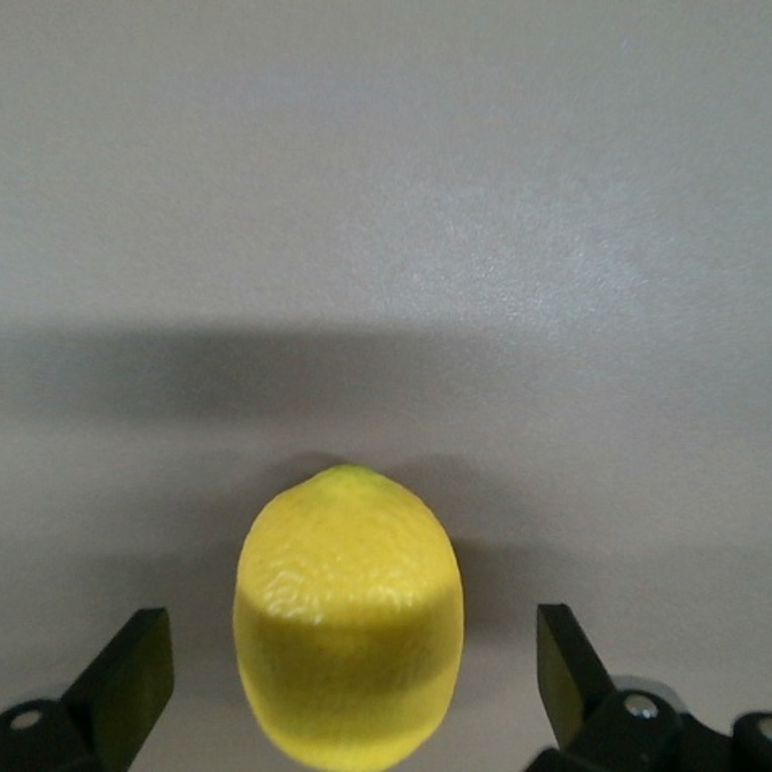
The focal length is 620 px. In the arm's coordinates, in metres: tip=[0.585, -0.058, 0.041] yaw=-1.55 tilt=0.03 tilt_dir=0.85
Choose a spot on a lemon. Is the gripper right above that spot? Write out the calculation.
Lemon: at (351, 620)
Where the gripper would land: (355, 615)
Gap right in the image ≈ -0.001 m
Gap up in the image ≈ 0.001 m
Image right, in the arm's axes = (cos(yaw), sin(yaw)) = (cos(-1.55), sin(-1.55)) = (0.021, -1.000)
Image up, in the arm's axes = (-sin(yaw), cos(yaw)) = (1.000, 0.021)
Move = gap right × image right + gap up × image up = -0.001 × (0.021, -1.000) + 0.001 × (1.000, 0.021) = (0.001, 0.001) m
New position = tip + move = (0.585, -0.058) + (0.001, 0.001) = (0.586, -0.057) m
Distance to move = √(0.001² + 0.001²) = 0.001 m
Lined up (within 0.02 m)? 0.001 < 0.02, so yes
